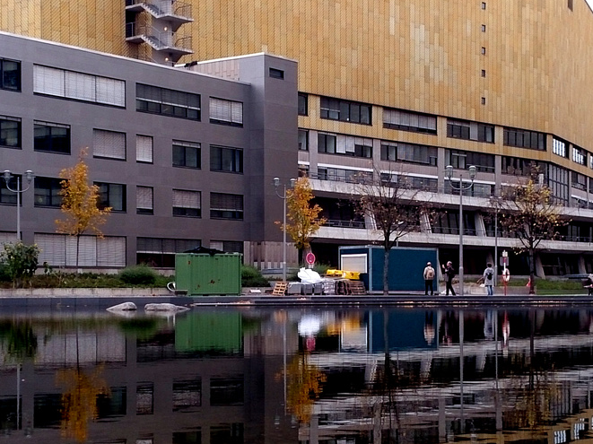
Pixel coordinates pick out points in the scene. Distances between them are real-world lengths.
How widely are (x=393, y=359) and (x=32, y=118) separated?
5122cm

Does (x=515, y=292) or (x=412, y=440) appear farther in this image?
(x=515, y=292)

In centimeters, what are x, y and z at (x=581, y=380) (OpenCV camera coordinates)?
(405, 225, 1506)

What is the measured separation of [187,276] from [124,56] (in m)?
22.3

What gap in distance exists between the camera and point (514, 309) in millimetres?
50385

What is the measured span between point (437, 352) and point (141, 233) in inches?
2068

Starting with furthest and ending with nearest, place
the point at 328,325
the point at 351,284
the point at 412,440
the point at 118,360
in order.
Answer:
the point at 351,284 → the point at 328,325 → the point at 118,360 → the point at 412,440

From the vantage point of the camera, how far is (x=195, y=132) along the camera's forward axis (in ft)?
250

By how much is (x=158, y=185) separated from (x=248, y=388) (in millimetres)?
60310

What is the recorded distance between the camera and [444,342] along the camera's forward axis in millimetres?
24899

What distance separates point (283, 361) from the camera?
62.1 ft

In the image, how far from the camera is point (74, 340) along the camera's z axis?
25553 mm

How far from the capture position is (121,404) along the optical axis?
1234 cm

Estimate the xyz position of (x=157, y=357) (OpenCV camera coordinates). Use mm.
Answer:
(-2543, 2489, 19810)

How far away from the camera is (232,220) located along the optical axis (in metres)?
78.7

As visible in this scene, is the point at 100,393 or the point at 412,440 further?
the point at 100,393

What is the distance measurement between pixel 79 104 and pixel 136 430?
60858 millimetres

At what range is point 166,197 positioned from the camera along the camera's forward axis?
243 feet

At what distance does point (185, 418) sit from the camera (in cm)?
1112

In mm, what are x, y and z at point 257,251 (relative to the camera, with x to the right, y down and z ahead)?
(-2875, 2196, 79241)

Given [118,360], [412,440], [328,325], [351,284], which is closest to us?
[412,440]

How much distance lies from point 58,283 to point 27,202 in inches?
364
